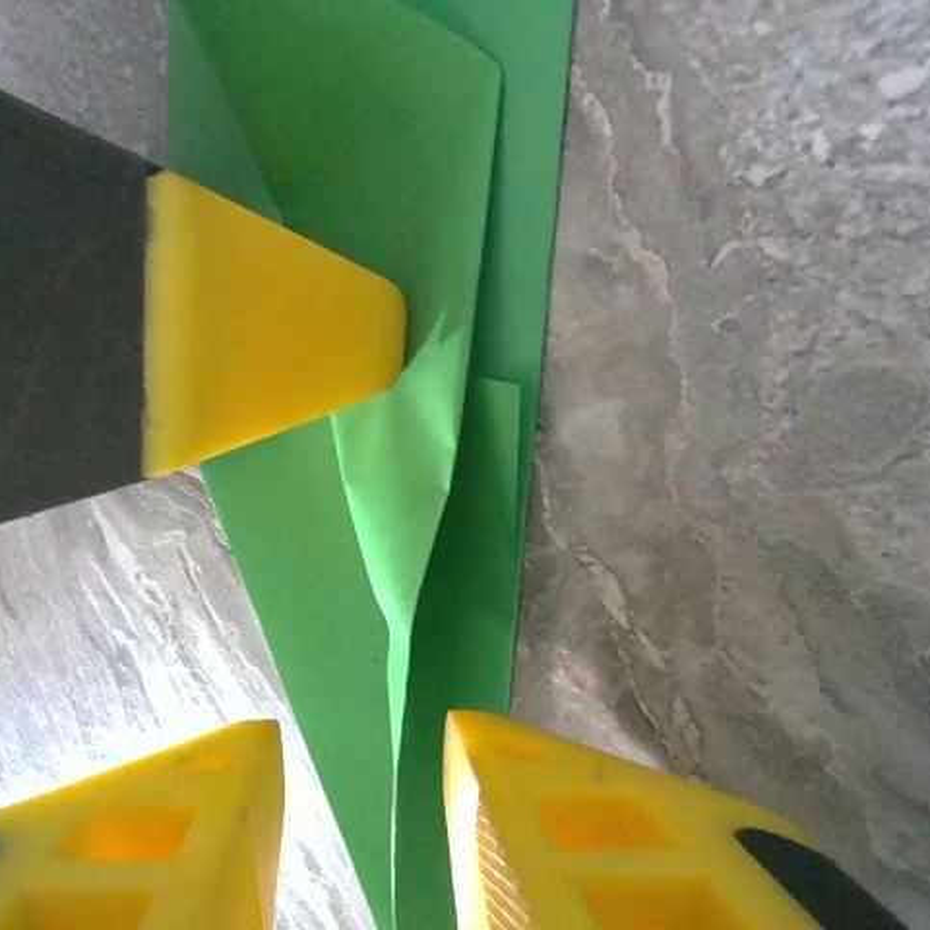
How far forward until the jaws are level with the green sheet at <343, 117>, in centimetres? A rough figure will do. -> 6
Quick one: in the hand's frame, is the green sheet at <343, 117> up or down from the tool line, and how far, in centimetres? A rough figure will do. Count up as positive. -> 7
